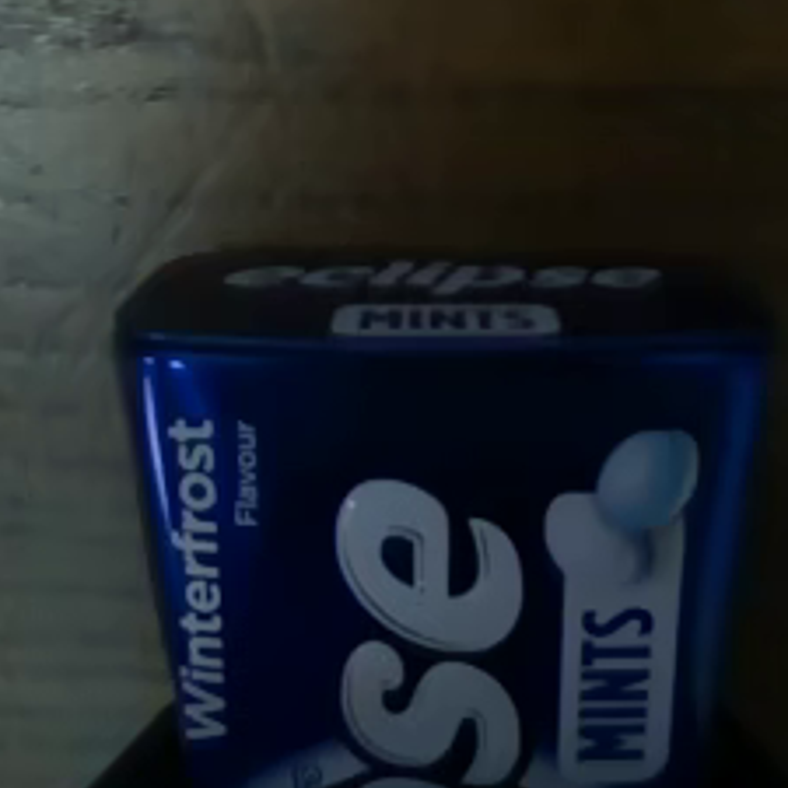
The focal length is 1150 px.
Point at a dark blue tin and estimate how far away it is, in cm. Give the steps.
Location: (446, 632)
Edges: (162, 612), (726, 612)
Span in pixels = 726 - 162 = 564 px
Real span ≈ 3.3 cm
Distance = focal length × real span / span in pixels = 1150 × 3.3 / 564 = 6.7 cm
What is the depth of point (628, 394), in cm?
6.3
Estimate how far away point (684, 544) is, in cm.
6.4
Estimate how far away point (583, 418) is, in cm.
6.3
